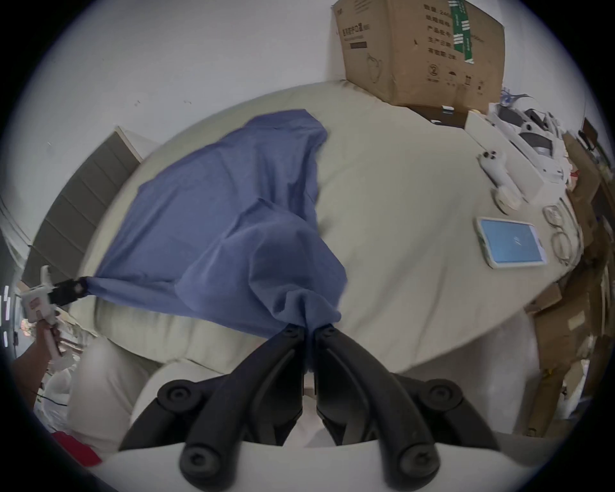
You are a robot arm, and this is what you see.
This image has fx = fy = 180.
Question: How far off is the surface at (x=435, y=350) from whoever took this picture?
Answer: 13.0 centimetres

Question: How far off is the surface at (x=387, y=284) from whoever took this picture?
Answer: 17.4 centimetres

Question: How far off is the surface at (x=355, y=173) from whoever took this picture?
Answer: 26.4 centimetres

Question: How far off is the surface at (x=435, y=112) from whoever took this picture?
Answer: 37.0 centimetres

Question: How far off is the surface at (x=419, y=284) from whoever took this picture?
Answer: 16.6 centimetres

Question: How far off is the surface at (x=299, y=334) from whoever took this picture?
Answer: 8.8 centimetres

